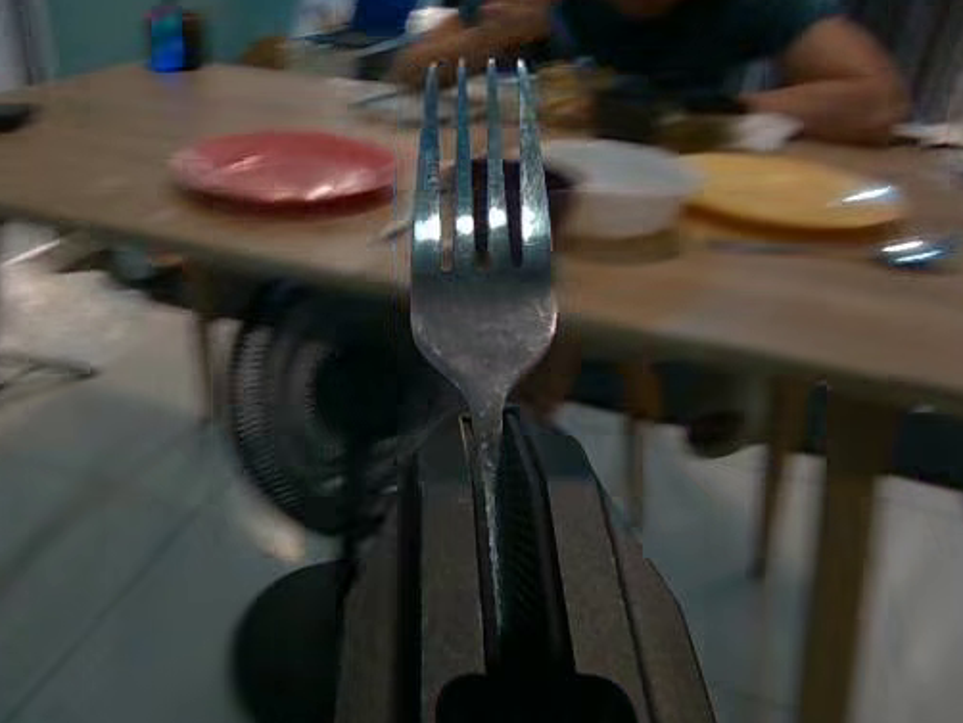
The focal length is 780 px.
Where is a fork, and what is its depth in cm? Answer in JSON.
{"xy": [484, 313], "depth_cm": 11.9}
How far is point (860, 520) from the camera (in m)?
0.58
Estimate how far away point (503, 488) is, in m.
0.09
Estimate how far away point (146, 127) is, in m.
0.83
